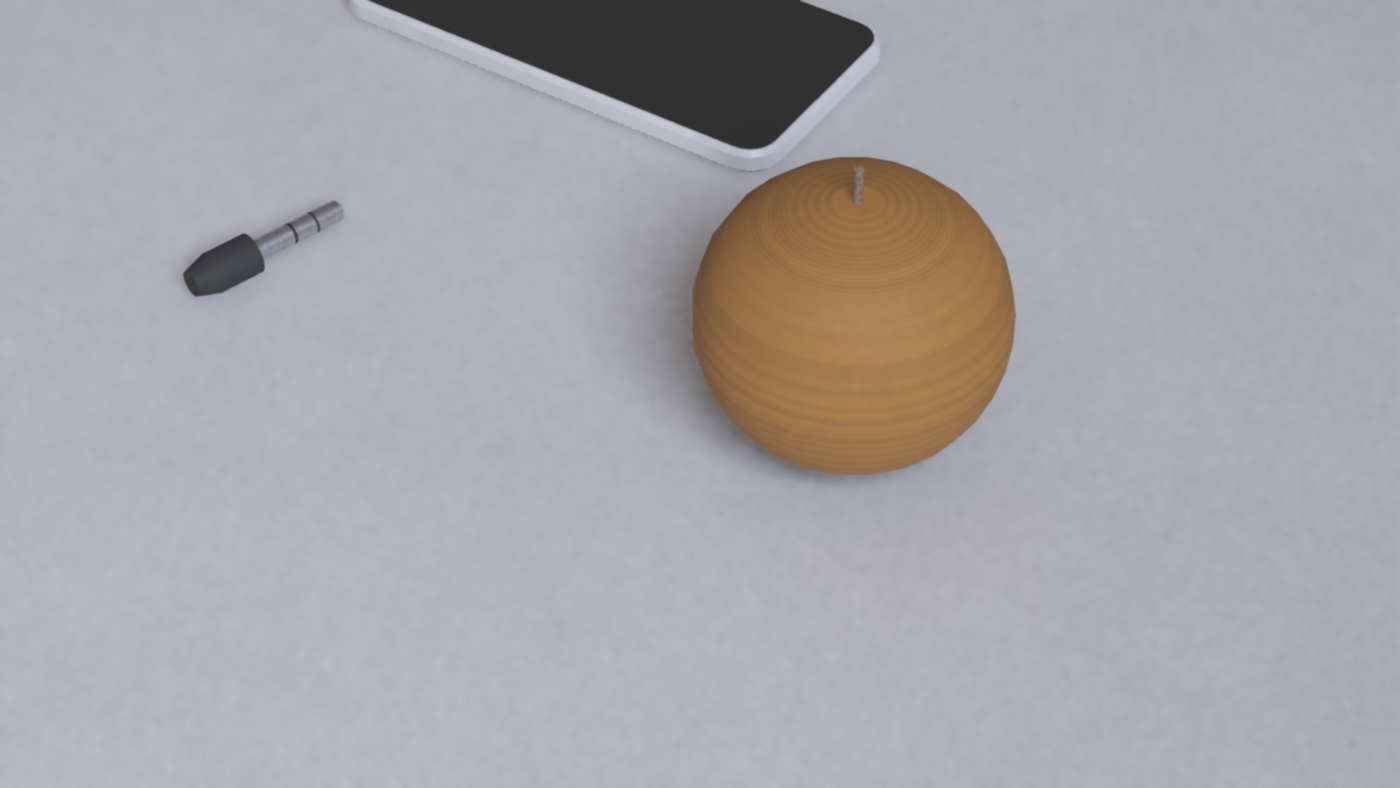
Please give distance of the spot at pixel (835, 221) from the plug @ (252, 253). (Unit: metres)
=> It comes to 0.185 metres.
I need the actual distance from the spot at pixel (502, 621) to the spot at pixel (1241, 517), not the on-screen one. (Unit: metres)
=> About 0.192 metres, straight-line.
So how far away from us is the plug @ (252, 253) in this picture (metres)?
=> Roughly 0.784 metres from the viewpoint.
